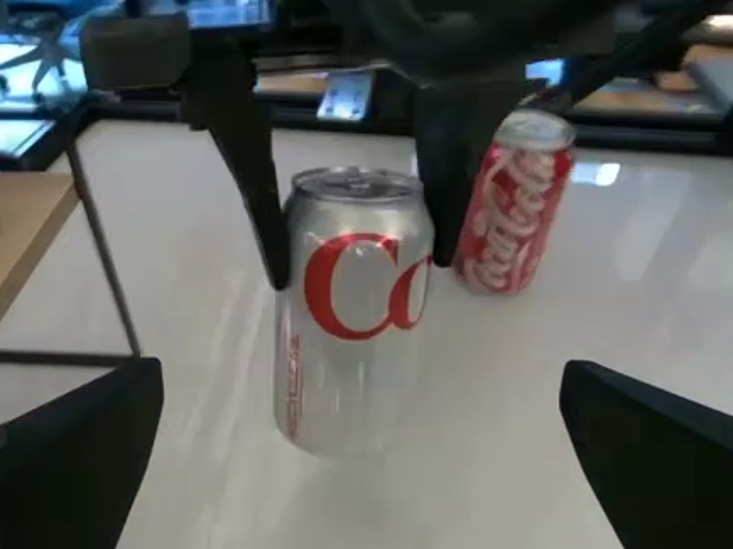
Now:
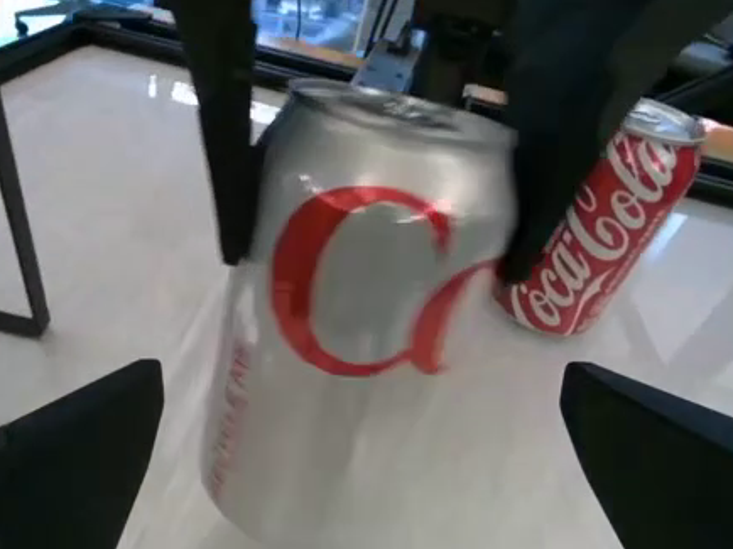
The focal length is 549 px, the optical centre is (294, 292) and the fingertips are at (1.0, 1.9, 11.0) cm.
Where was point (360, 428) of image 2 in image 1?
[374, 370]
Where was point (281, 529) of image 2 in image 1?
[345, 448]
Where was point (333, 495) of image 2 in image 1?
[370, 418]
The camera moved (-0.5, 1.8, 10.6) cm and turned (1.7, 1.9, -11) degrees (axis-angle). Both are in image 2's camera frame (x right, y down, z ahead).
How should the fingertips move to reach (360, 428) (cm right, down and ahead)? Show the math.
Match in image 1: (374, 370)
Lens distortion: too large to triangulate
Depth ~ 12.1 cm
Right of the camera = (x - centre x) * depth / focal length = (360 - 294) * 12.1 / 549 = 1.5 cm
Down from the camera = (y - centre y) * depth / focal length = (428 - 292) * 12.1 / 549 = 3.0 cm
Offset = (right, down, depth) - fingertips = (1.5, 3.0, 12.1) - (1.0, 1.9, 11.0) = (0.5, 1.1, 1.1) cm
Is that point where the fingertips would close? maybe
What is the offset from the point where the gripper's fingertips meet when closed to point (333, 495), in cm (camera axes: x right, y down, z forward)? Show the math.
Match in image 1: (370, 418)
Lens distortion: small
Corrected for the turn = (370, 418) rotated by (-1.7, -1.9, 11) degrees = (325, 445)
Disparity in y = 445 - 495 = -50 px
Pixels from centre = 445 - 292 = 153 px
Depth = (focal length * move down - pixels from centre * move ahead) / disparity = (549 * 1.8 - 153 * 10.6) / (-50) = (988.2 - 1621.8) / (-50) = -633.6 / (-50) = 12.7 cm
Right of the camera = (x - centre x) * depth / focal length = (333 - 294) * 12.7 / 549 = 0.9 cm
Down from the camera = (y - centre y) * depth / focal length = (495 - 292) * 12.7 / 549 = 4.7 cm
Offset = (right, down, depth) - fingertips = (0.9, 4.7, 12.7) - (1.0, 1.9, 11.0) = (-0.1, 2.8, 1.7) cm
Is that point where the fingertips would close? no
